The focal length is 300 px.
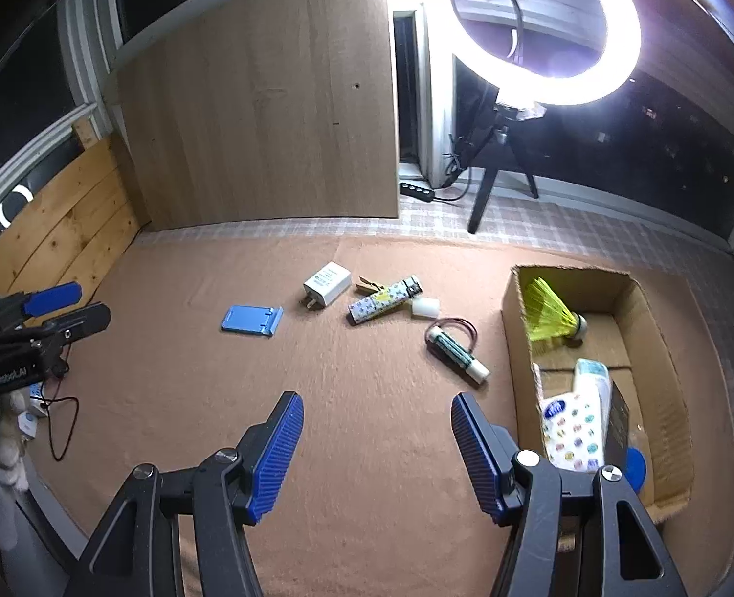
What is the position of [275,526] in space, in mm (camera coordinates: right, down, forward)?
(-82, 193, 197)

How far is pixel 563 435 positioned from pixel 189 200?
67.3 centimetres

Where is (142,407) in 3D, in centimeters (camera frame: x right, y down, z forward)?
(-28.2, 12.9, 28.3)

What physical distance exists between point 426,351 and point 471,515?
165 millimetres

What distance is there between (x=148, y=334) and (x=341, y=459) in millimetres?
337

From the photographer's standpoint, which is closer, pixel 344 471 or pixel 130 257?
pixel 344 471

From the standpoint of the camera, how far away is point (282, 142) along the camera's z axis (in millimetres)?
410

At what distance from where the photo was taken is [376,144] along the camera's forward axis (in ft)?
1.28

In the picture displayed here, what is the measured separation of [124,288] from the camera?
0.45 metres

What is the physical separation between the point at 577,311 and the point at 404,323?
0.21m

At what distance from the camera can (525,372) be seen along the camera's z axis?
0.22 meters

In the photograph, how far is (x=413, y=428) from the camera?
0.809 feet

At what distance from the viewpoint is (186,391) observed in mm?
294

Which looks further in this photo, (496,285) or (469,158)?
(469,158)

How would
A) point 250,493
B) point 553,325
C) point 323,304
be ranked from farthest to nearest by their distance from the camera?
point 323,304
point 553,325
point 250,493

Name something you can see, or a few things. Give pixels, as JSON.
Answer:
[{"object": "box", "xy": [668, 421]}]

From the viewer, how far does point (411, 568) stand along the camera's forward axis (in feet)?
0.54

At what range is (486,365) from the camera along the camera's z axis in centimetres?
27.7
